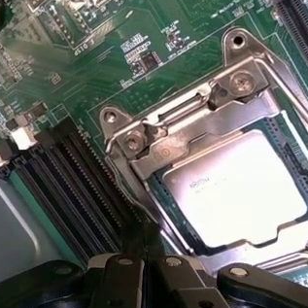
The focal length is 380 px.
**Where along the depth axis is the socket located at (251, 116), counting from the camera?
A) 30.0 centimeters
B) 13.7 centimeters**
B

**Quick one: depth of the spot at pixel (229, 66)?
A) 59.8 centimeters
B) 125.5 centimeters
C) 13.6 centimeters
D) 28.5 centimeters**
C

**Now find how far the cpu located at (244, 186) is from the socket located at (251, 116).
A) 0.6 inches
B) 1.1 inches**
B

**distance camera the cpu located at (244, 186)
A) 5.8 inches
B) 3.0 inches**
A

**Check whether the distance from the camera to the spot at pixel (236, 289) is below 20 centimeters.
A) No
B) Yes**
B

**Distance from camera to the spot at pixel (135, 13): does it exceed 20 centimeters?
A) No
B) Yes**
A

